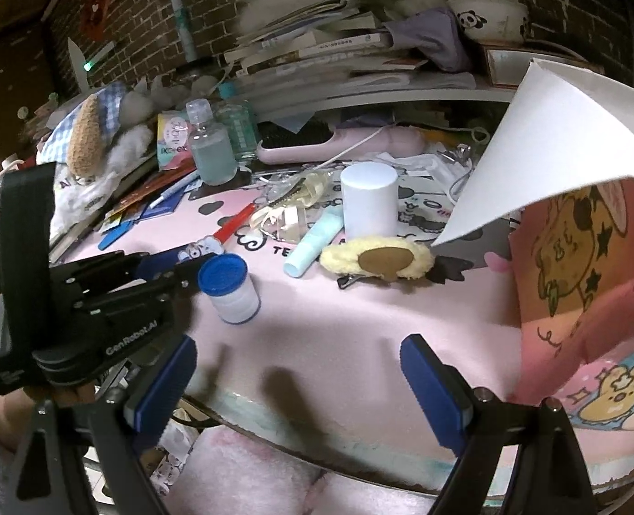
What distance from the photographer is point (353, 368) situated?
13.8cm

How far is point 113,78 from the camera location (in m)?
0.744

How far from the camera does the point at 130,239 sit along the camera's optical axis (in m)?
0.266

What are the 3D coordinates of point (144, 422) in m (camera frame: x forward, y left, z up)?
(0.059, 0.049, -0.048)

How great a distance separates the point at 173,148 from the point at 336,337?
1.158 ft

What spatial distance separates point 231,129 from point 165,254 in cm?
22.2

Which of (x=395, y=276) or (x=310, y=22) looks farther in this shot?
(x=310, y=22)

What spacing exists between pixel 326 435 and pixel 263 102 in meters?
0.370

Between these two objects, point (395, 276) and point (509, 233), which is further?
point (509, 233)

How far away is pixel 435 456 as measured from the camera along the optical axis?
0.096 m

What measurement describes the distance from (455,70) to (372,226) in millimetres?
278

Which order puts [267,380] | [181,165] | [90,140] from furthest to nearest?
[181,165] > [90,140] > [267,380]

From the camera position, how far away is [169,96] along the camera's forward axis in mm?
426

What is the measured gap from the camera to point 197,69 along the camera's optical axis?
48.2 cm

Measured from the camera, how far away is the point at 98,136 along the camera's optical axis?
0.791 feet

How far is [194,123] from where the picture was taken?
26.5 cm

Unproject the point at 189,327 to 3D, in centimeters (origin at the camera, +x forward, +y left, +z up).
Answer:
(17.1, 8.7, -4.8)

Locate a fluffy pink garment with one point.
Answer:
(300, 493)
